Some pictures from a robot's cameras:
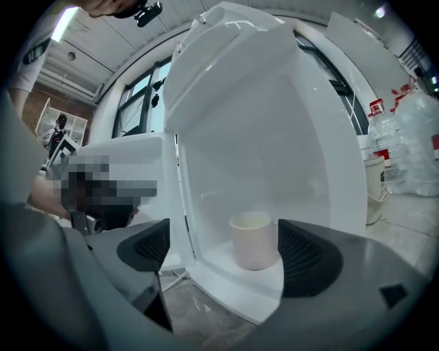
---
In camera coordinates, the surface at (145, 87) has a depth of 124 centimeters.
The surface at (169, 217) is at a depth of 22 centimeters.
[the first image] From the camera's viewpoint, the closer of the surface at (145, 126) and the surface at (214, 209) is the surface at (214, 209).
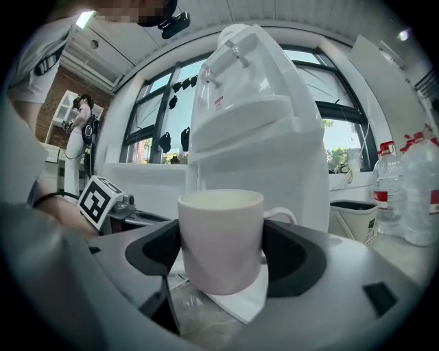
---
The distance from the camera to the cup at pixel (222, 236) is 6 centimeters.
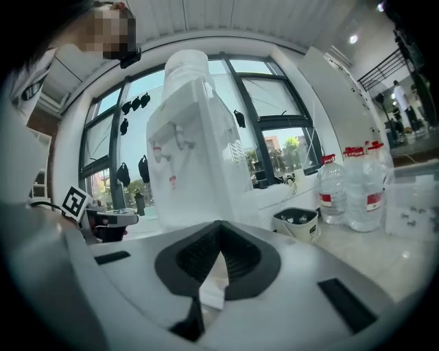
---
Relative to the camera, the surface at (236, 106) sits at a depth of 115 centimeters.
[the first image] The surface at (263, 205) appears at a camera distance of 28 centimeters.
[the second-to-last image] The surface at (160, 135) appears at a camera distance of 125 centimeters.
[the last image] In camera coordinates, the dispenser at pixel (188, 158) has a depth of 29 centimeters.
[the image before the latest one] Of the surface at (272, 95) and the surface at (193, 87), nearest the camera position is the surface at (272, 95).
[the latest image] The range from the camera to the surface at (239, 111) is 114 centimeters.
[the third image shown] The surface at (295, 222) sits 52 centimeters from the camera.
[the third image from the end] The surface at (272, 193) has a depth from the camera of 27 centimeters.
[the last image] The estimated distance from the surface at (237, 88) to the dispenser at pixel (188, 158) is 140 centimeters.
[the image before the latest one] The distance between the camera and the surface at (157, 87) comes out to 154 centimeters.
